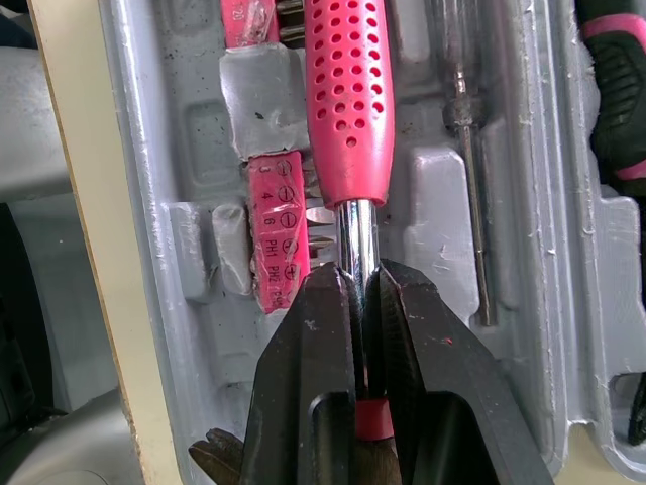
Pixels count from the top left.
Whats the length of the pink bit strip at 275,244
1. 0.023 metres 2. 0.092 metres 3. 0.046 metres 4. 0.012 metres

3

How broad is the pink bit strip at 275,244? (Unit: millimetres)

16 millimetres

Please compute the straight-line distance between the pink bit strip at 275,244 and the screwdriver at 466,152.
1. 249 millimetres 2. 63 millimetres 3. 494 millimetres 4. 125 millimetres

2

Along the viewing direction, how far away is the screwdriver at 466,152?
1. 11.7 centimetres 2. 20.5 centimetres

1

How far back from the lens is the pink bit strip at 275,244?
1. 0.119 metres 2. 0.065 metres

1

